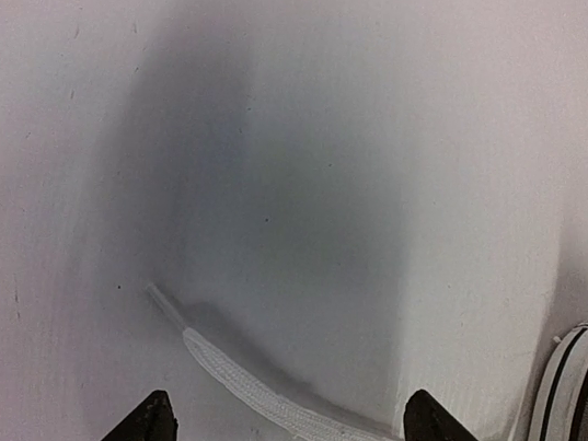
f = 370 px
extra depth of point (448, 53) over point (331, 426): 2.5cm.
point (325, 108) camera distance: 12.8cm.
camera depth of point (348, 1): 13.7cm.
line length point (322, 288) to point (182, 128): 7.1cm.
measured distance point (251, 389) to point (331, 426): 3.1cm.
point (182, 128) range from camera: 12.0cm.
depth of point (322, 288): 12.1cm.
